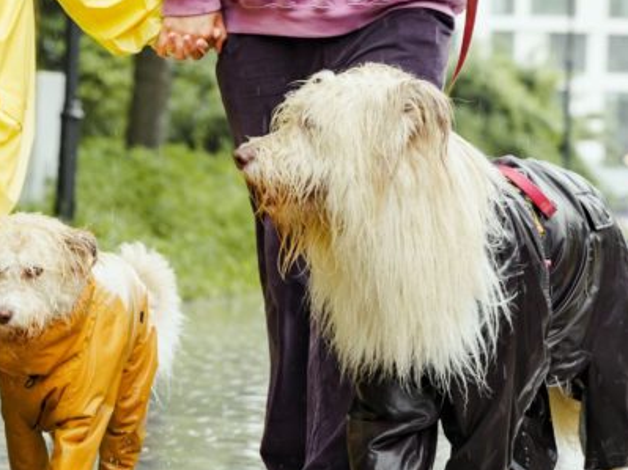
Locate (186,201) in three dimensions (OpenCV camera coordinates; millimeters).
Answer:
(-1441, -374, 23657)

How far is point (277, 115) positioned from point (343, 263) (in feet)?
1.25

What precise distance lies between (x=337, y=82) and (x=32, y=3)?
4.29ft

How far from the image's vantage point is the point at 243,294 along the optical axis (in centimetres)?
2067

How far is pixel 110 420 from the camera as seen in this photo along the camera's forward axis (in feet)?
18.7

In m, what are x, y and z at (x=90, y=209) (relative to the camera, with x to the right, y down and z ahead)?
(-2.27, -0.26, 21.17)

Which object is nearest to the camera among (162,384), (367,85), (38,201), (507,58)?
(367,85)

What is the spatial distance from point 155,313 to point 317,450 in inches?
35.4

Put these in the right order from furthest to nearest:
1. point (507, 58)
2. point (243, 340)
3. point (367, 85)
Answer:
point (507, 58) > point (243, 340) > point (367, 85)

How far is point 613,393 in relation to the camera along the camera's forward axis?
231 inches

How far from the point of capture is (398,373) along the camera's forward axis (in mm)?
5000

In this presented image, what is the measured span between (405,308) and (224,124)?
29.2 m

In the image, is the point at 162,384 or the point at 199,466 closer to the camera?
the point at 199,466

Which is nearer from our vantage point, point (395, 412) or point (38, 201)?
point (395, 412)

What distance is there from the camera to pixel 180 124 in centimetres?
3407

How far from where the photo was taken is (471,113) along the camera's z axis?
44.2 m

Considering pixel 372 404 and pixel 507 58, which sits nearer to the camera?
pixel 372 404

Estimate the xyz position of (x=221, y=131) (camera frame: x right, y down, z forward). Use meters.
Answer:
(-1.53, -1.71, 34.45)

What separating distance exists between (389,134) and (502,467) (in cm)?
96

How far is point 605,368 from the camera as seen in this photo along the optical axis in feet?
19.2

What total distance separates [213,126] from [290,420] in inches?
1112

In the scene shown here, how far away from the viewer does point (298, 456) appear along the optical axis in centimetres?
601

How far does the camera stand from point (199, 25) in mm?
5797
